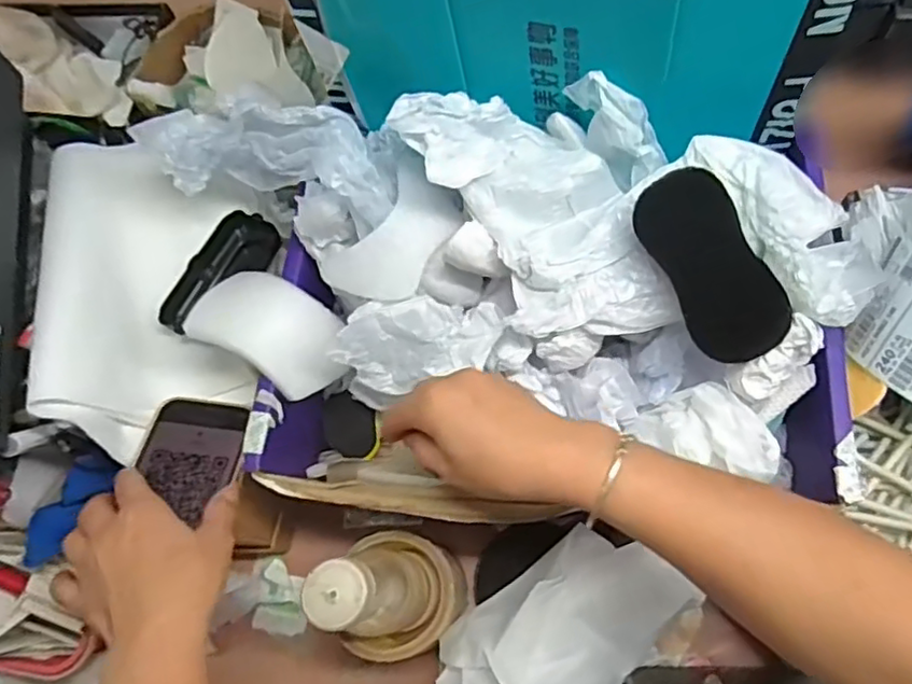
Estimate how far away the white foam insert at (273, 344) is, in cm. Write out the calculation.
Endpoints: (208, 290), (344, 374)
Real size ~ 11.3 cm
Size in the image = sqrt((344 - 208)**2 + (374 - 290)**2) = 160 px
Focal length ~ 670 px
Distance = focal length * real size / size in the image = 670 * 11.3 / 160 = 47.3 cm
